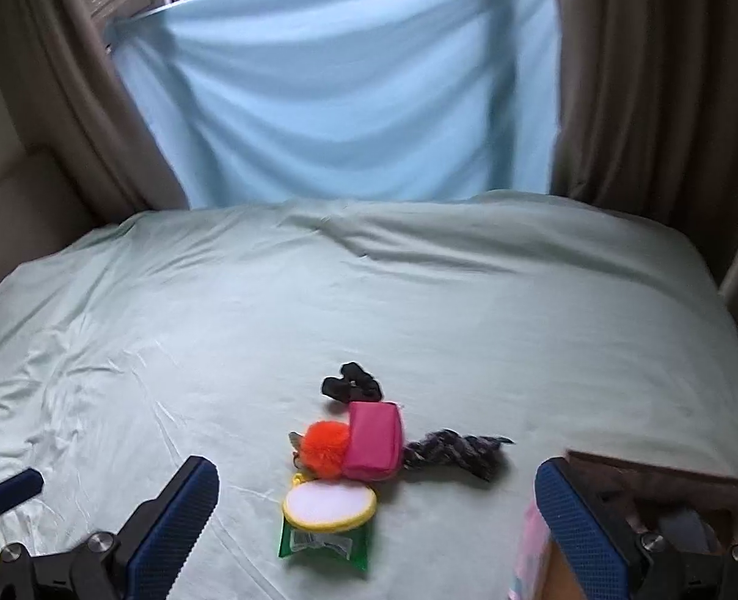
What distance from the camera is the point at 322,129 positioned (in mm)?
981

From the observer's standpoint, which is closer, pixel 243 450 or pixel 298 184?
pixel 243 450

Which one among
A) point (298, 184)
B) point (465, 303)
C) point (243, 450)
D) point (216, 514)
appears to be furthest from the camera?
point (298, 184)

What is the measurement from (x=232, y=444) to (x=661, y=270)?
0.800 m

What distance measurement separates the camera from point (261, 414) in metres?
0.512

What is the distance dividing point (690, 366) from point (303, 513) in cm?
60.8

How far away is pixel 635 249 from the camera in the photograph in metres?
0.590

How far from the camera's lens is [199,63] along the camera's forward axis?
87.1cm

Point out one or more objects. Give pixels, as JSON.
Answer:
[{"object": "box", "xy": [558, 597]}]

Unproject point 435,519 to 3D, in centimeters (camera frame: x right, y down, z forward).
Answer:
(7.7, 24.9, 37.3)

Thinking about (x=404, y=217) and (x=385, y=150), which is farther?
(x=385, y=150)

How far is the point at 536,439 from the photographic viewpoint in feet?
1.373

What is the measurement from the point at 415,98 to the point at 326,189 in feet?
1.278

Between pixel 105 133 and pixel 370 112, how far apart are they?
0.847 meters

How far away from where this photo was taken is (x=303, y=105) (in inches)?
36.85

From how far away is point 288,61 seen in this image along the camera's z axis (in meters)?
0.851

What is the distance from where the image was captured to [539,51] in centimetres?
68.8

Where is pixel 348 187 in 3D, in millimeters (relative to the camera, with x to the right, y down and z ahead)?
(-61, -338, 1091)
